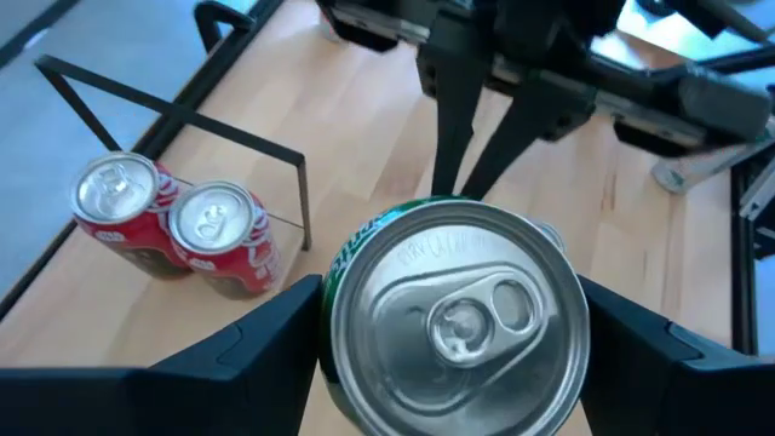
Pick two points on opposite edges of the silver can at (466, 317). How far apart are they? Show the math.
Physical size ≈ 5.3 cm
Endpoints: (329, 317), (587, 317)
Size in the image = 587 - 329 = 258 px
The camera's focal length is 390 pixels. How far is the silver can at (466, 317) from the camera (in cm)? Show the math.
Depth = focal length * physical size / size in the image = 390 * 5.3 / 258 = 8.0 cm
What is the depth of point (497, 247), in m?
0.085
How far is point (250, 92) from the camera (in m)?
0.507
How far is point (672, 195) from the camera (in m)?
0.544
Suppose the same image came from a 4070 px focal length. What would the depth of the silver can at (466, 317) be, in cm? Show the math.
Depth = focal length * physical size / size in the image = 4070 * 5.3 / 258 = 83.6 cm
